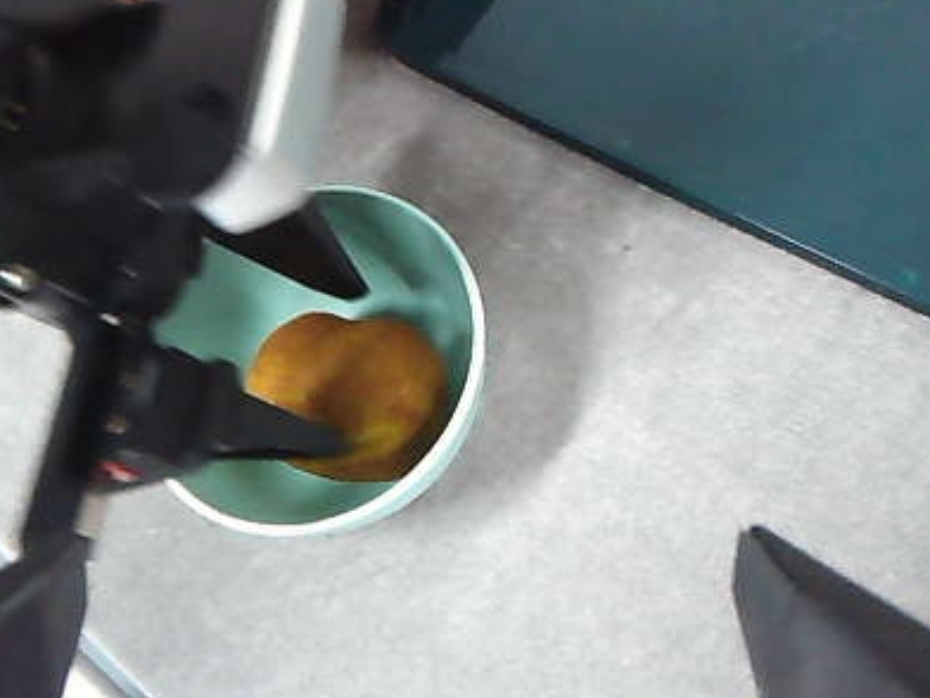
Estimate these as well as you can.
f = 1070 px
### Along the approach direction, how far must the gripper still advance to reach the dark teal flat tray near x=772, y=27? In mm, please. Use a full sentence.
The axial distance from the jaws to the dark teal flat tray near x=772, y=27 is 307 mm.

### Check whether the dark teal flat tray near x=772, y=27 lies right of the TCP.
Yes

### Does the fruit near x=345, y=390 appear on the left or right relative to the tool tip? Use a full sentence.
Measured against the claw, the fruit near x=345, y=390 lies left.

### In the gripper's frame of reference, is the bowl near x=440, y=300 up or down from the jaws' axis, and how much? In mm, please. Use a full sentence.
The up/down move of the end effector in its own frame that lines it up with the bowl near x=440, y=300 is 59 mm down.

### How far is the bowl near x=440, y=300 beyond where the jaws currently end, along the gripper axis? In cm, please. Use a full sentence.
The fingertips would draw even with the bowl near x=440, y=300 after a forward move of 24.2 cm.

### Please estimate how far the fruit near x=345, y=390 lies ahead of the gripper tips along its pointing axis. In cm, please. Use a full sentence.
Looking down the gripper's axis, the fingertips are behind the fruit near x=345, y=390 by 20.7 cm.

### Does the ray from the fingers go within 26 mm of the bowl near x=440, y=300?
No

